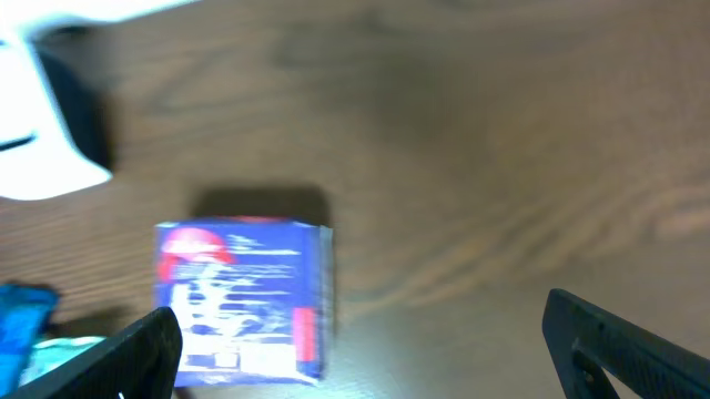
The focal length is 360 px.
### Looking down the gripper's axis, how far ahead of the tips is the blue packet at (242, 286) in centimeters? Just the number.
13.8

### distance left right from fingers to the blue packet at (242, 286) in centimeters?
left: 8.0

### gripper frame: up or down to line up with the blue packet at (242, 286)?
down

